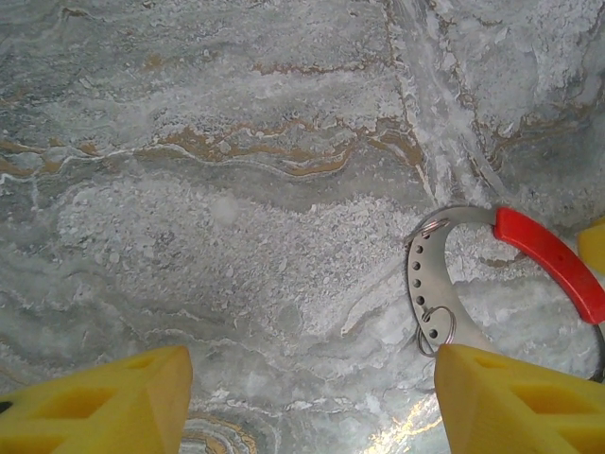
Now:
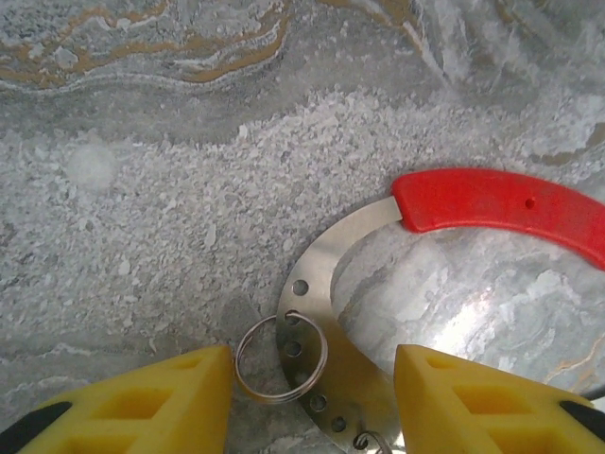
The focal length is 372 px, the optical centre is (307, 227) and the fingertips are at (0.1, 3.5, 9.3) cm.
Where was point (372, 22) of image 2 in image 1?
[398, 161]
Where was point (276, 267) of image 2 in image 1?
[316, 292]
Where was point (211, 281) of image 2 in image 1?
[277, 292]
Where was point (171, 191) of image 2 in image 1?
[266, 234]
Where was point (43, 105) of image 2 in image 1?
[206, 170]
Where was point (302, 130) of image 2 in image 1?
[347, 215]
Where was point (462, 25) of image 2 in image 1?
[449, 172]
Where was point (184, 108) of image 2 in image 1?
[283, 187]
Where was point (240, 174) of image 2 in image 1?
[307, 232]
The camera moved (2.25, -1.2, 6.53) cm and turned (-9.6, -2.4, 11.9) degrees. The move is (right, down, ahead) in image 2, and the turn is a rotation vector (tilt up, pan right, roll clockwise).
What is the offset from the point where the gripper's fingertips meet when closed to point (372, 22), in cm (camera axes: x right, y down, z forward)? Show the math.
Match in image 1: (398, 161)
Lens distortion: small
Without the rotation = (398, 161) rotated by (9.6, 2.4, -11.9) degrees = (396, 73)
Shift in y = 73 - 22 = 51 px
Pixels from centre = 73 - 227 = -154 px
Depth = (focal length * move down - pixels from centre * move ahead) / shift = (372 * (-1.2) - (-154) * 6.53) / 51 = (-446.4 - (-1005.62)) / 51 = 559.22 / 51 = 11.0 cm
Right of the camera = (x - centre x) * depth / focal length = (372 - 307) * 11.0 / 372 = 1.9 cm
Down from the camera = (y - centre y) * depth / focal length = (22 - 227) * 11.0 / 372 = -6.1 cm
From the fingertips = (right, down, depth) - fingertips = (1.9, -6.1, 11.0) - (0.1, 3.5, 9.3) = (1.8, -9.6, 1.7) cm
Would the fingertips close on that exact spot? no
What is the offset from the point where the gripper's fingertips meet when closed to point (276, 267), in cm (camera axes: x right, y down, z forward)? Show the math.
Match in image 1: (316, 292)
Lens distortion: small
Without the rotation = (316, 292) rotated by (9.6, 2.4, -11.9) degrees = (338, 225)
Shift in x = 338 - 276 = 62 px
Pixels from centre = 338 - 307 = 31 px
Depth = (focal length * move right - pixels from centre * move ahead) / shift = (372 * 2.25 - 31 * 6.53) / 62 = (837 - 202.43) / 62 = 634.57 / 62 = 10.2 cm
Right of the camera = (x - centre x) * depth / focal length = (276 - 307) * 10.2 / 372 = -0.8 cm
Down from the camera = (y - centre y) * depth / focal length = (267 - 227) * 10.2 / 372 = 1.1 cm
From the fingertips = (right, down, depth) - fingertips = (-0.8, 1.1, 10.2) - (0.1, 3.5, 9.3) = (-0.9, -2.4, 0.9) cm
Would the fingertips close on that exact spot? no
